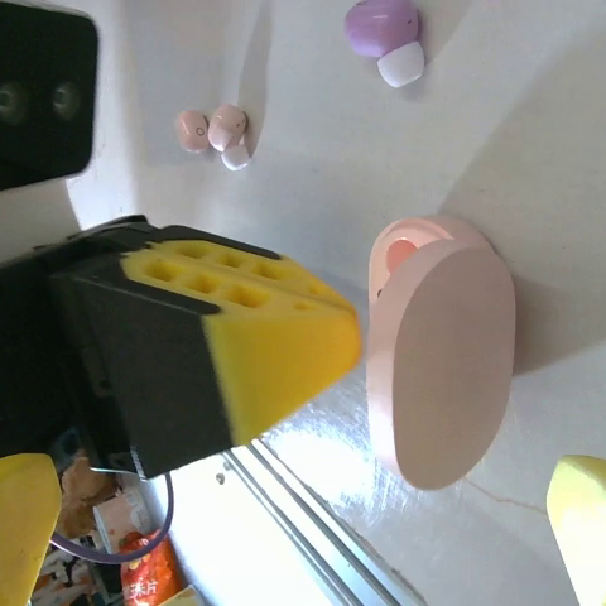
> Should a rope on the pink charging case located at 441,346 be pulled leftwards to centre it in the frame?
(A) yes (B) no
(A)
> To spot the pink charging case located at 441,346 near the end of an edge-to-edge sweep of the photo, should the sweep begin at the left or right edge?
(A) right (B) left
(B)
